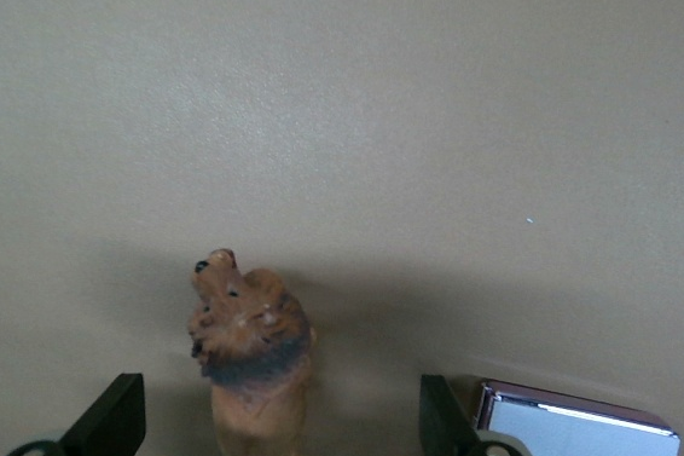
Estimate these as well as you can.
> From where the fingers are now, what move reaches the lion statue? Give all three directions.
0.3 inches to the left, 0.6 inches up and 1.0 inches back from the fingertips.
